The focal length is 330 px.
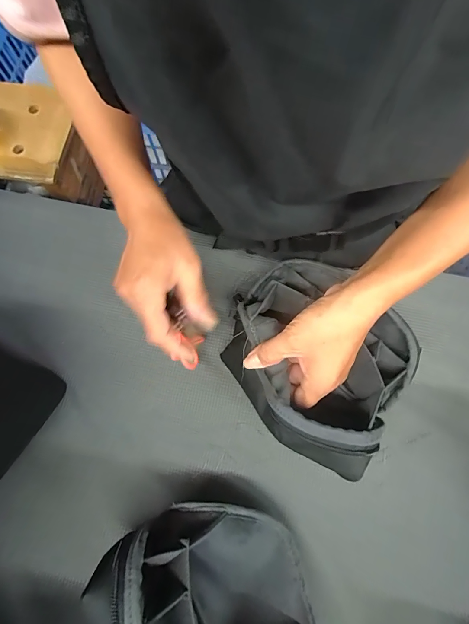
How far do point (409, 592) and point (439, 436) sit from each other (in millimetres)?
145

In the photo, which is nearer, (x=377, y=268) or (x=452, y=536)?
(x=377, y=268)

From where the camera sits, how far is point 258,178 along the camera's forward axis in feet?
0.735

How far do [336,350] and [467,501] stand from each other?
0.236 meters

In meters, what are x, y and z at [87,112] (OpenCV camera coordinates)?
(-0.126, -0.171, 0.284)

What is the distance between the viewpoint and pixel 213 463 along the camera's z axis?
33.7cm

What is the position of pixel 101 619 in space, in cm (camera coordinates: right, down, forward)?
(-8.1, 18.8, 20.2)

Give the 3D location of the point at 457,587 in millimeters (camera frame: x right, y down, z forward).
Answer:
(208, 257, 307)

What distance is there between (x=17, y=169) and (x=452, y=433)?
89.6 cm

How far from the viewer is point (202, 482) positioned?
0.332 metres

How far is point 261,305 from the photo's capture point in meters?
0.292

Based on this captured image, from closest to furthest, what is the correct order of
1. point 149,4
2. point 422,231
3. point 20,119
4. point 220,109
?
point 149,4, point 220,109, point 422,231, point 20,119

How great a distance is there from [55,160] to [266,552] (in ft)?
2.659

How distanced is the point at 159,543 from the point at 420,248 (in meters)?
0.295

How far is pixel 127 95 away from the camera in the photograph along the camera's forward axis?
18.1cm

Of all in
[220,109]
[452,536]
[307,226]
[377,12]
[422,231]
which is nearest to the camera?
[377,12]

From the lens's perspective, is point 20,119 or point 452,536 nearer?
point 452,536

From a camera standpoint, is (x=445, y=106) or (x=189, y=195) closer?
(x=445, y=106)

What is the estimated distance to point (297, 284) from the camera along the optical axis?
0.335 m

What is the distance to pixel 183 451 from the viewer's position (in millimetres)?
340

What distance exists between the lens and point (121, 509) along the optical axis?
31.9cm

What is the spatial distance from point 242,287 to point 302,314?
141mm

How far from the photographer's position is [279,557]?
298 mm
